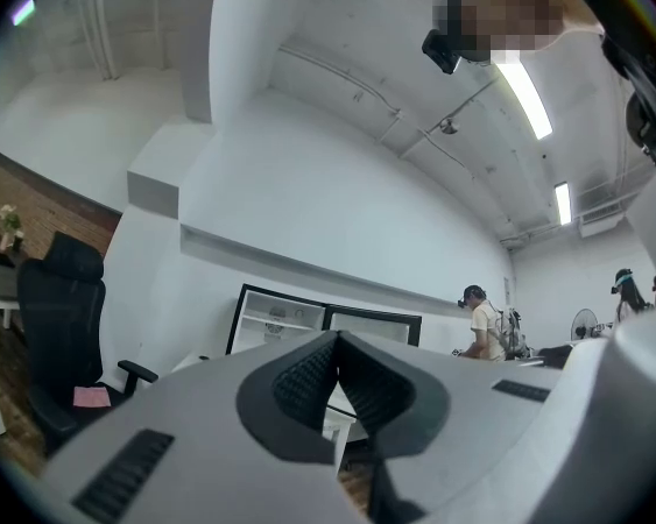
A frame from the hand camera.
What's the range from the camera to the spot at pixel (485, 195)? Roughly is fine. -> 215 centimeters
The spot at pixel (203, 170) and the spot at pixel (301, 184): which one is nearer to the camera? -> The spot at pixel (203, 170)
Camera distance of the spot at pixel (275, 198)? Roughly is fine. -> 118 centimeters
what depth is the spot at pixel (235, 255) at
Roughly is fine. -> 116 centimeters
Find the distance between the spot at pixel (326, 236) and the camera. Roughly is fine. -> 130 centimeters
